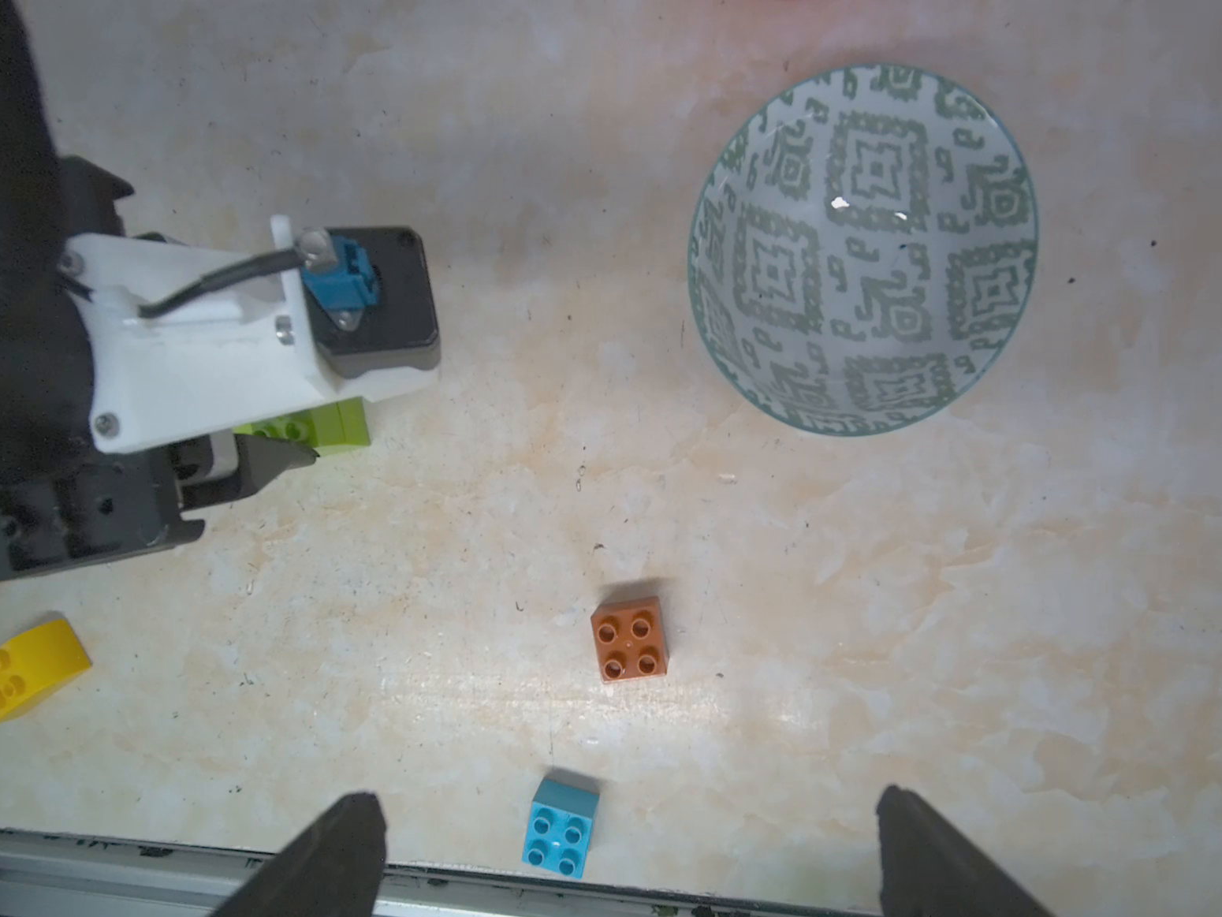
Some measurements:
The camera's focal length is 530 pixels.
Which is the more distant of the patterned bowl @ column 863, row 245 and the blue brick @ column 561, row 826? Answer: the blue brick
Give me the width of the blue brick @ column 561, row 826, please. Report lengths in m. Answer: 0.032 meters
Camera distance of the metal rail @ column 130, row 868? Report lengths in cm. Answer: 32.1 centimeters
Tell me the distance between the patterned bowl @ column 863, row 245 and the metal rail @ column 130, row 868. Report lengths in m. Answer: 0.513 meters
